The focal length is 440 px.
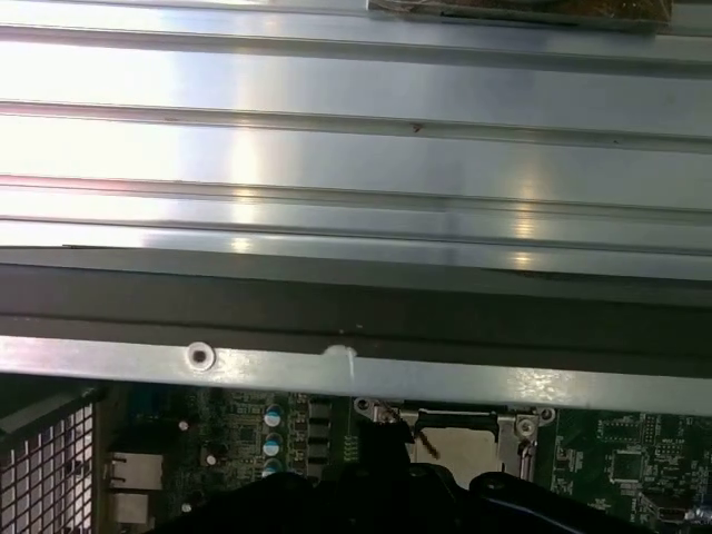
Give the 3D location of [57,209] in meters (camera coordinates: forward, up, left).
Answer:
(0.235, 0.034, 0.160)

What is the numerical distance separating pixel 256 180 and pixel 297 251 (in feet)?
0.15

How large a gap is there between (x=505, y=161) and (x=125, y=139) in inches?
8.19

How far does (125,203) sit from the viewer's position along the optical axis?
0.780 ft

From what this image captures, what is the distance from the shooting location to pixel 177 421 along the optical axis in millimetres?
225

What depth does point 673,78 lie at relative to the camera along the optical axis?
0.24m

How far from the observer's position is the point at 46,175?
0.766 feet

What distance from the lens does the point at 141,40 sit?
0.757 feet

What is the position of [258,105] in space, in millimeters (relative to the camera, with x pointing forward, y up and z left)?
(238, 91, 52)

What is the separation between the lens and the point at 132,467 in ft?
0.65

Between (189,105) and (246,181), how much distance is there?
4.9 centimetres

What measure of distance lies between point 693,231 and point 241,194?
0.26 metres

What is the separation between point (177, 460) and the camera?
0.723ft

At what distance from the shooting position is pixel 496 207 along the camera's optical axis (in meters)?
0.25

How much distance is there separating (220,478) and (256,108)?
19.8 cm

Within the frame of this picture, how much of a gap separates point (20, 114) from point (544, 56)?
11.20 inches

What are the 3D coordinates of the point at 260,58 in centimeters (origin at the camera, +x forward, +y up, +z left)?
(23.4, 11.5, 5.0)

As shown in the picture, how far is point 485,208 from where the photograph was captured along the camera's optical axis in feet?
0.83
